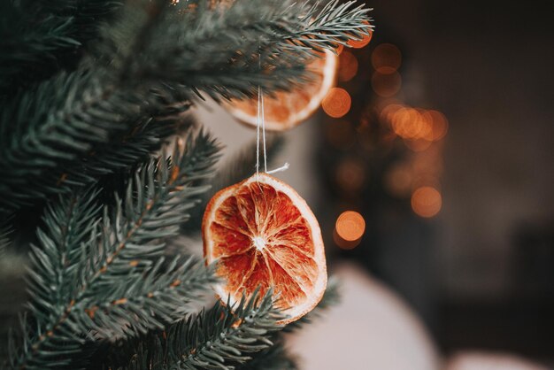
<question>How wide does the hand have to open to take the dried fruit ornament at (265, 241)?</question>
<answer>2.0 inches</answer>
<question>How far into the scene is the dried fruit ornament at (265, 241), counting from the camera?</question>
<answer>13.6 inches</answer>
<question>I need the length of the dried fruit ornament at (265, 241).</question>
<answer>3.8 inches</answer>
